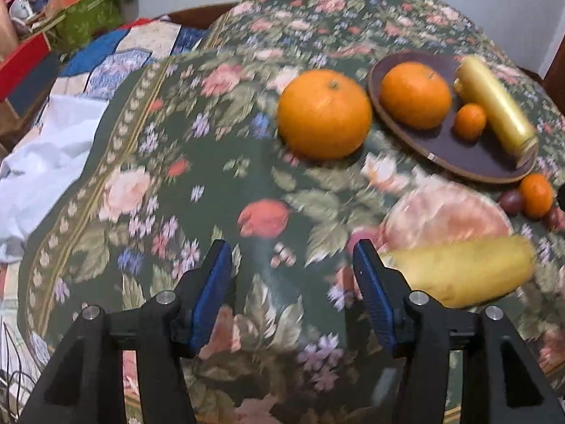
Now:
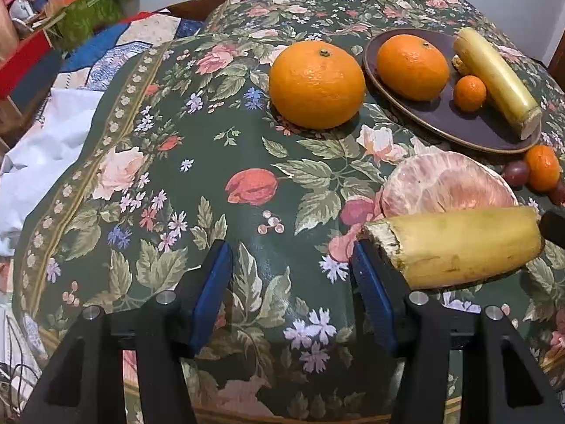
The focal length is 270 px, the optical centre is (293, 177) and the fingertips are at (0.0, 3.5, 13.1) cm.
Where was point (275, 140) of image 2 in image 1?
[284, 171]
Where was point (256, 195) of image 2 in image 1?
[267, 228]
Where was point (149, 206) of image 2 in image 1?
[160, 232]
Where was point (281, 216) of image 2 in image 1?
[292, 248]
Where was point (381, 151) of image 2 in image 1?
[385, 182]
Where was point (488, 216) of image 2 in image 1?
[482, 247]
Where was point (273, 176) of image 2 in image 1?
[284, 208]
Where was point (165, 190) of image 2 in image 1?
[176, 217]
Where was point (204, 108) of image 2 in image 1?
[211, 133]
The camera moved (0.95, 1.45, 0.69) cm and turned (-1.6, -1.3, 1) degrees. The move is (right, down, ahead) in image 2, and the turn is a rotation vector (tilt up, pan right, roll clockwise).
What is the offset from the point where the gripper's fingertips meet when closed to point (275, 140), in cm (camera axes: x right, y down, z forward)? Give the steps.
Match in image 1: (284, 171)
Lens distortion: small
Without the rotation = (284, 171) rotated by (1.6, 1.3, -1) degrees = (290, 164)
Parallax in y = 164 − 140 = 24 px
Pixels from centre = 164 − 177 = -13 px
Depth = (focal length × move down − pixels from centre × move ahead) ÷ parallax = (270 × 1.45 − (-13) × 0.69) ÷ 24 = (391.5 − (-8.97)) ÷ 24 = 400.47 ÷ 24 = 16.7 cm
Right of the camera = (x − centre x) × depth ÷ focal length = (275 − 293) × 16.7 ÷ 270 = -1.1 cm
Down from the camera = (y − centre y) × depth ÷ focal length = (140 − 177) × 16.7 ÷ 270 = -2.3 cm
From the fingertips = (right, down, depth) − fingertips = (-1.1, -2.3, 16.7) − (0.0, 3.5, 13.1) = (-1.1, -5.8, 3.6) cm
Would the fingertips close on that exact spot? no
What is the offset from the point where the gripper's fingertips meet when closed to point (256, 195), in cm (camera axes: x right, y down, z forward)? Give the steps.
Match in image 1: (267, 228)
Lens distortion: small
Without the rotation = (267, 228) rotated by (1.6, 1.3, -1) degrees = (274, 221)
Parallax in y = 221 − 195 = 26 px
Pixels from centre = 221 − 177 = 44 px
Depth = (focal length × move down − pixels from centre × move ahead) ÷ parallax = (270 × 1.45 − 44 × 0.69) ÷ 26 = (391.5 − 30.36) ÷ 26 = 361.14 ÷ 26 = 13.9 cm
Right of the camera = (x − centre x) × depth ÷ focal length = (256 − 293) × 13.9 ÷ 270 = -1.9 cm
Down from the camera = (y − centre y) × depth ÷ focal length = (195 − 177) × 13.9 ÷ 270 = 0.9 cm
From the fingertips = (right, down, depth) − fingertips = (-1.9, 0.9, 13.9) − (0.0, 3.5, 13.1) = (-1.9, -2.6, 0.8) cm
Would the fingertips close on that exact spot? no
